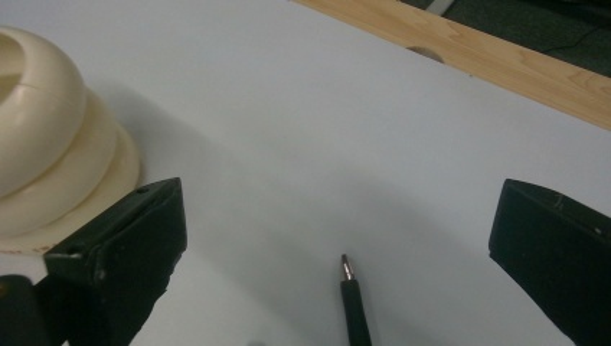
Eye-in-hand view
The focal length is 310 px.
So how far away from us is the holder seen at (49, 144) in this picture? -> 5.6 inches
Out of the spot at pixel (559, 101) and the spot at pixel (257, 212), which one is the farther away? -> The spot at pixel (559, 101)
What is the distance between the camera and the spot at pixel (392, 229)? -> 8.2 inches
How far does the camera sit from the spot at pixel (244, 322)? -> 7.1 inches
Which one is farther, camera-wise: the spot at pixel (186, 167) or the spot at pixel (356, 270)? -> The spot at pixel (186, 167)
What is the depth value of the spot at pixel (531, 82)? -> 12.0 inches
